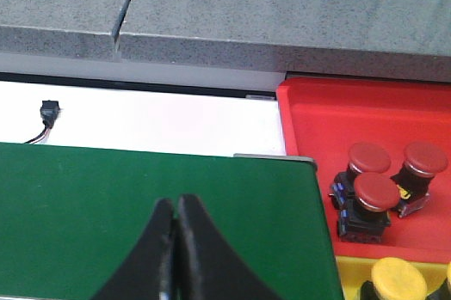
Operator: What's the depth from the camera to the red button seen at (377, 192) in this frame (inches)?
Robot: It's about 14.4in away.
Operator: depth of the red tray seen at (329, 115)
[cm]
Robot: The depth is 55.4cm.
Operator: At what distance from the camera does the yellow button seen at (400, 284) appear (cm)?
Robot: Maybe 30.8cm.
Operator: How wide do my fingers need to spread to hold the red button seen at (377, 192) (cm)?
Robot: Something like 3.6cm.
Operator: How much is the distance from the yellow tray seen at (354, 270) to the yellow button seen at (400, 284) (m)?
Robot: 0.068m or so.
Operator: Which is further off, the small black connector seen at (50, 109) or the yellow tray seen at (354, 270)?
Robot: Probably the small black connector.
